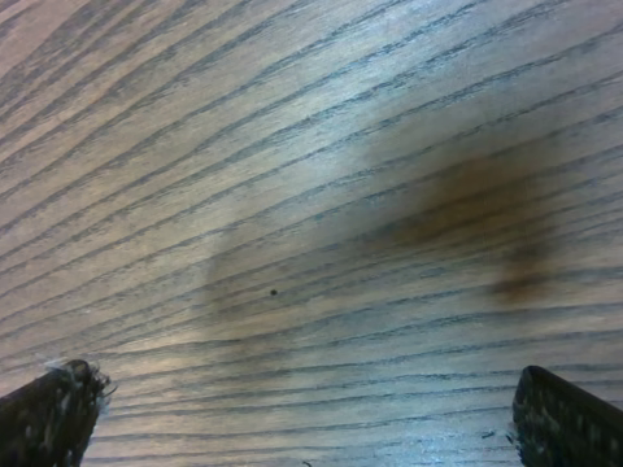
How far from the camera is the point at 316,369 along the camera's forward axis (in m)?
0.140

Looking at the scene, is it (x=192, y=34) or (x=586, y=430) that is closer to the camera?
(x=586, y=430)

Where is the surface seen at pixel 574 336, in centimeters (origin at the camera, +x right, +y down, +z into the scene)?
(7.4, 2.9, 11.7)

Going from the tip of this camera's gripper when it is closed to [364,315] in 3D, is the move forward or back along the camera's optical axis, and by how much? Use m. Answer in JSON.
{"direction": "forward", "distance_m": 0.037}

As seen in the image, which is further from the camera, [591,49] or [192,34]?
[192,34]

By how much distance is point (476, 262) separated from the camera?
0.120 m

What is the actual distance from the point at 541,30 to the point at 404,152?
0.045 m

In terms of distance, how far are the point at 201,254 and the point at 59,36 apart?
87 millimetres

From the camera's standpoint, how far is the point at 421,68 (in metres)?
0.113

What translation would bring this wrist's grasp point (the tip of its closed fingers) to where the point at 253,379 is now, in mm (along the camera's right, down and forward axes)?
(-20, 17, 52)

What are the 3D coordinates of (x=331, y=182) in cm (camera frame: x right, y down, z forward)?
(0.6, -1.5, 12.6)

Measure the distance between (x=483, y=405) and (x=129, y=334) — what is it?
0.125 m

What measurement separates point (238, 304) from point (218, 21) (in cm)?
8.9

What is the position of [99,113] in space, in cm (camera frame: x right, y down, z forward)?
(-7.2, -4.1, 14.1)

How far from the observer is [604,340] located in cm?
11.5

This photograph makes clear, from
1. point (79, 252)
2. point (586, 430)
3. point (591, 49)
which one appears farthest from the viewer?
point (79, 252)

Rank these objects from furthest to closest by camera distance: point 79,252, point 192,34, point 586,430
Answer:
point 79,252 > point 192,34 > point 586,430

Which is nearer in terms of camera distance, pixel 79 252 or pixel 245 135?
pixel 245 135

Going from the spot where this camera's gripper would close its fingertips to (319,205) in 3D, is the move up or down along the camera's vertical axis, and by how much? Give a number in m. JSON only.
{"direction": "up", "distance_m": 0.043}

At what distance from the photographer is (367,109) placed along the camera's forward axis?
11.9cm

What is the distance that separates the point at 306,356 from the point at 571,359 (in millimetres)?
79

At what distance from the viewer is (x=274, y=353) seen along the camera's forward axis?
143 millimetres

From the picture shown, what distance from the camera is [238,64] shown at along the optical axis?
126 mm

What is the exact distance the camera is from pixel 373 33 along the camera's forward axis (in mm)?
114

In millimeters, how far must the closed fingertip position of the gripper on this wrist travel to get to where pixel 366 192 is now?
57

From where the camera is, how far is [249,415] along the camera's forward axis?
0.151 meters

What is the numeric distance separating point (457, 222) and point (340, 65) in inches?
2.18
